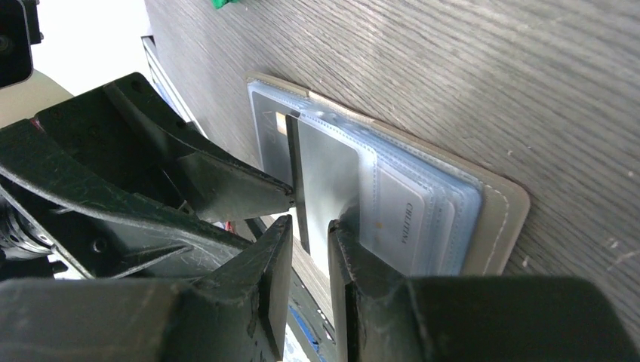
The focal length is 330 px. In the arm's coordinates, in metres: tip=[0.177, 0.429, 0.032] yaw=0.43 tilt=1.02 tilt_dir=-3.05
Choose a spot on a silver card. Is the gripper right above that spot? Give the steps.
Silver card: pixel (328, 173)
Going straight down, the gripper lands at: (349, 207)
Gap right in the image ≈ -0.003 m
Gap up in the image ≈ 0.021 m
Image right, in the arm's axes = (cos(yaw), sin(yaw)) = (cos(0.43), sin(0.43)) = (0.909, 0.417)
Image up, in the arm's axes = (-sin(yaw), cos(yaw)) = (-0.417, 0.909)
Move = gap right * image right + gap up * image up = -0.003 * (0.909, 0.417) + 0.021 * (-0.417, 0.909) = (-0.011, 0.018) m
Goal = tip + move = (0.177, 0.429) + (-0.011, 0.018) = (0.166, 0.447) m
Distance to move = sqrt((-0.011)^2 + 0.018^2) = 0.021 m
Lined up (within 0.02 m)? 0.021 >= 0.02, so no
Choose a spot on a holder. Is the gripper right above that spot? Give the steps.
Holder: pixel (498, 219)
Going straight down, the gripper lands at: (349, 207)
Gap right in the image ≈ 0.066 m
Gap up in the image ≈ 0.039 m (measured in the arm's xy plane; from this camera angle, the point appears below the landing spot)
Image right, in the arm's axes = (cos(yaw), sin(yaw)) = (cos(0.43), sin(0.43)) = (0.909, 0.417)
Image up, in the arm's axes = (-sin(yaw), cos(yaw)) = (-0.417, 0.909)
Move = gap right * image right + gap up * image up = 0.066 * (0.909, 0.417) + 0.039 * (-0.417, 0.909) = (0.044, 0.063) m
Goal = tip + move = (0.177, 0.429) + (0.044, 0.063) = (0.221, 0.492) m
Distance to move = sqrt(0.044^2 + 0.063^2) = 0.077 m
Lined up (within 0.02 m)? 0.077 >= 0.02, so no
